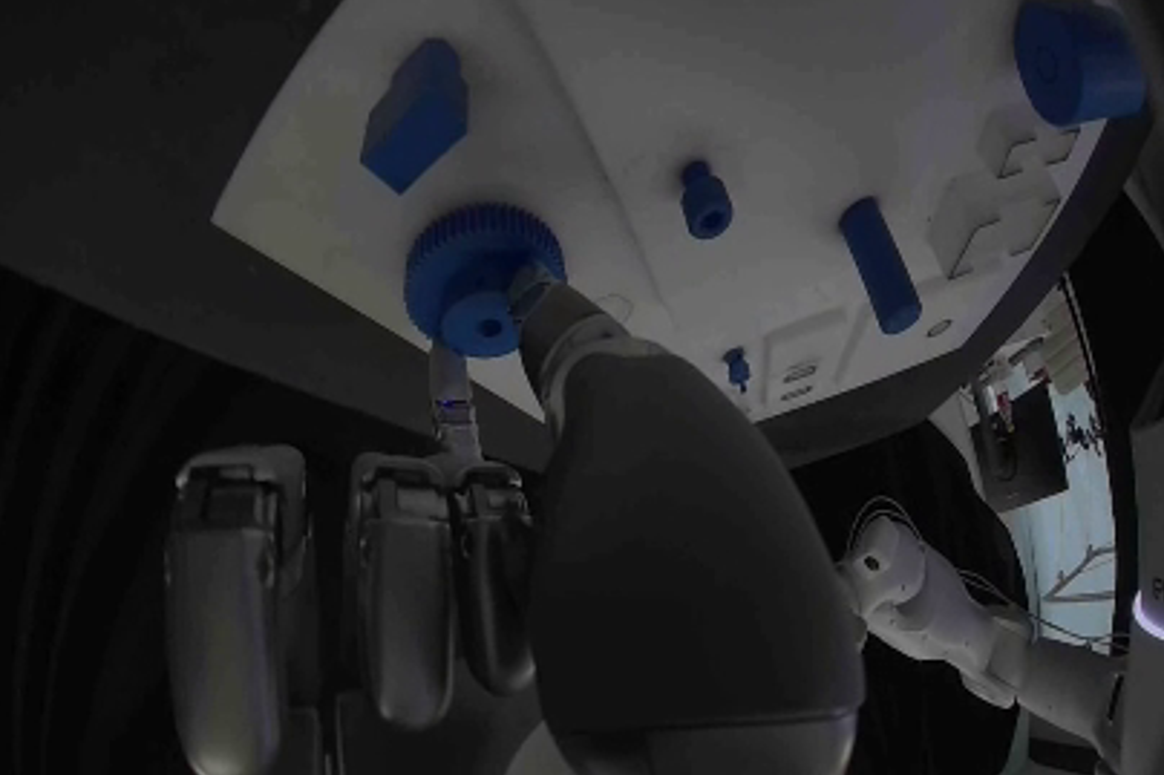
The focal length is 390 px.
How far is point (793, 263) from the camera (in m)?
0.129
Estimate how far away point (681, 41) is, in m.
0.064
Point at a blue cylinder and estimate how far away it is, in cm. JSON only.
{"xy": [865, 231], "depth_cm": 9.7}
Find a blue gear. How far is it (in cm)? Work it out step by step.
Position in the image: (462, 266)
Edges: (436, 338), (522, 211)
Apparent size = √((522 − 436)² + (338 − 211)²) = 153 px
Physical size ≈ 5.2 cm
Depth = focal length × physical size / apparent size = 390 × 5.2 / 153 = 13.3 cm
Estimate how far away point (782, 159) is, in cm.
8.9
